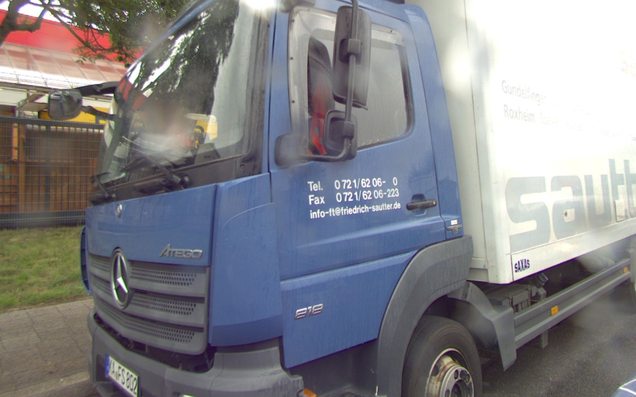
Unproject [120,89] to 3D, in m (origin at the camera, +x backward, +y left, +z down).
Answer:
(-3.05, 1.46, -0.78)

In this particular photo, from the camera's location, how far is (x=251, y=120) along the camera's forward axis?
1.69 meters

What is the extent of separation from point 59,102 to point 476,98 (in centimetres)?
278

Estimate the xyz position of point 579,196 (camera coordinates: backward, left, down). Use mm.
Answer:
(-3501, -2051, -15)

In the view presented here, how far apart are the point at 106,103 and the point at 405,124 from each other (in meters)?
2.10

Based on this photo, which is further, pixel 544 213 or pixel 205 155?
pixel 544 213

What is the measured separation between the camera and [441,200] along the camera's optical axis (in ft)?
8.06

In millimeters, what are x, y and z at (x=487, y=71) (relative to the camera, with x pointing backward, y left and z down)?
(-2633, -1027, -743)

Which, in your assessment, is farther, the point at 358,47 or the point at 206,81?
the point at 206,81

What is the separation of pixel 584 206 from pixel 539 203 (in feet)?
2.91

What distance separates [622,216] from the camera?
423 centimetres

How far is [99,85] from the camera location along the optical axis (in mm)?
3110

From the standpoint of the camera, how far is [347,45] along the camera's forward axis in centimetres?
182

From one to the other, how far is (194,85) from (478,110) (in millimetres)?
2321

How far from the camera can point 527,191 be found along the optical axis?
2.85 meters

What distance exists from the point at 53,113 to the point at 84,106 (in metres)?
0.24

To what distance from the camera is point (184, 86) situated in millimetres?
3557

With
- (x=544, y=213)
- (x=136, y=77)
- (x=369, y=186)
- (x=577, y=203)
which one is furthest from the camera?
(x=577, y=203)

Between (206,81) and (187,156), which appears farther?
(206,81)

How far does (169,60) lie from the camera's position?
2.47 metres

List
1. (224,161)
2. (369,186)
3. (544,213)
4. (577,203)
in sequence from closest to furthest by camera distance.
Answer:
(224,161) < (369,186) < (544,213) < (577,203)

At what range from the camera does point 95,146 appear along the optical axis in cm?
298

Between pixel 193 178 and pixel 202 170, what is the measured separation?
69mm
